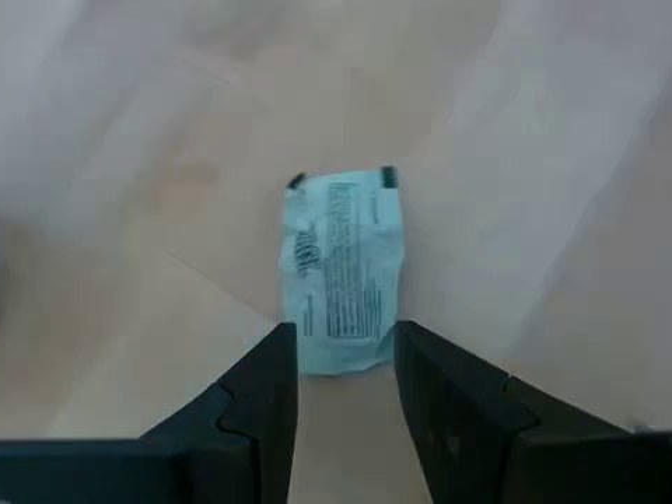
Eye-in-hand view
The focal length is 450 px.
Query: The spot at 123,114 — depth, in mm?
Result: 147 mm
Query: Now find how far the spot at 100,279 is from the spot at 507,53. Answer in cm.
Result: 13.6 cm
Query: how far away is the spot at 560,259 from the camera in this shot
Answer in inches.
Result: 4.5 in
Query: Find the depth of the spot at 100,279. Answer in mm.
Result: 131 mm
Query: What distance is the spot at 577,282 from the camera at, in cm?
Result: 11.3 cm
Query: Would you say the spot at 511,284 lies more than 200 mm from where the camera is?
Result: No
